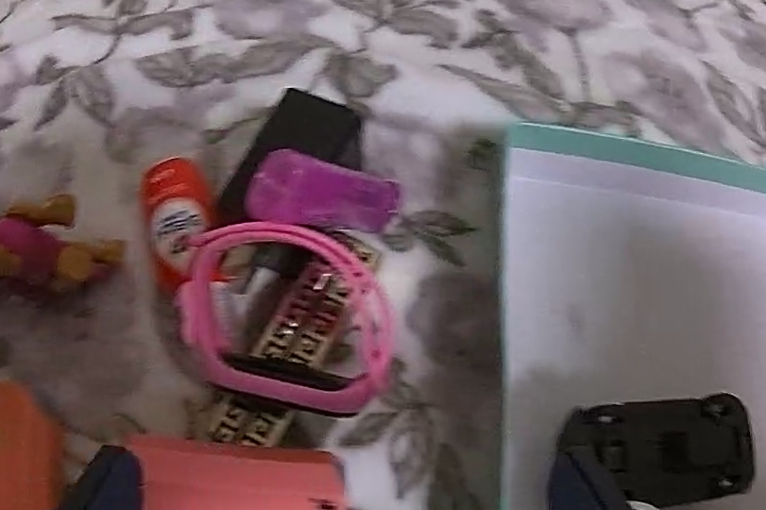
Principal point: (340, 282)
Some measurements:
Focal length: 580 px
The camera defines the axes x right, y down, z forward. What's the position of the pink wristband relative to it in millimeters?
Answer:
(-41, 1, 160)
What is the position of the purple lighter in millimeters, measured from the camera along the axes x right, y down, z forward?
Answer:
(-12, -28, 144)
